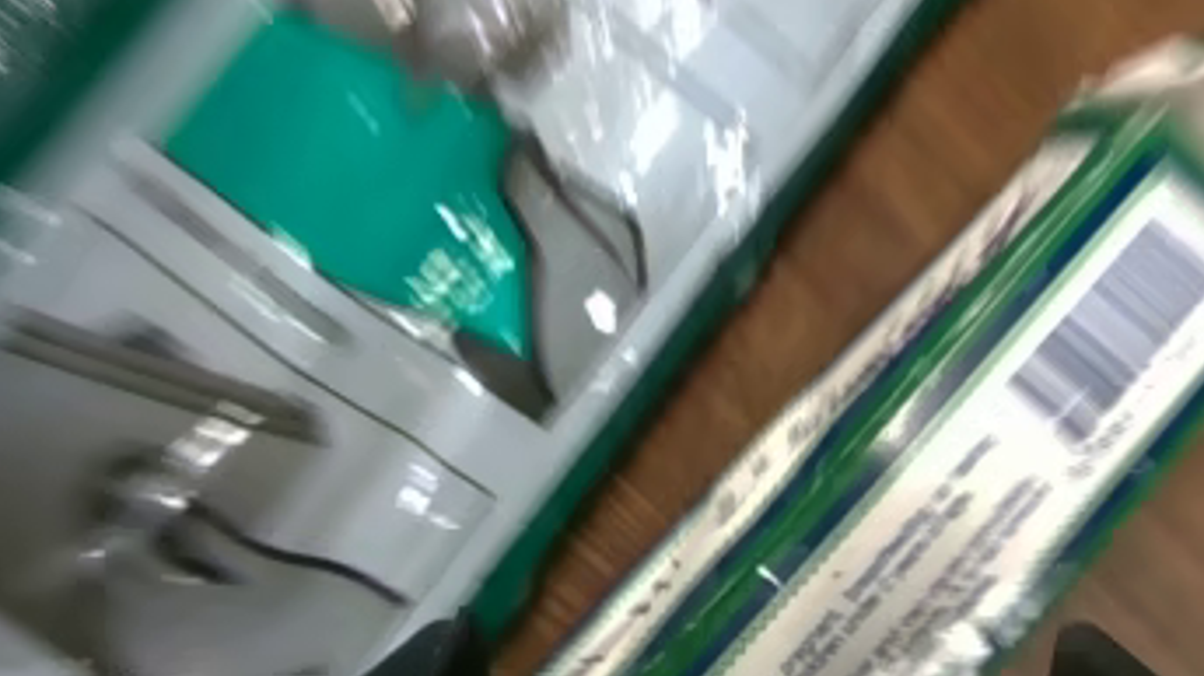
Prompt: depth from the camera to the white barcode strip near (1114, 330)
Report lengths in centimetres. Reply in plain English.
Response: The z-distance from the camera to the white barcode strip near (1114, 330) is 10.9 cm.

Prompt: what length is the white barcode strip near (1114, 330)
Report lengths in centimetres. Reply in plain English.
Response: Measured end to end, the white barcode strip near (1114, 330) is approximately 2.1 cm.

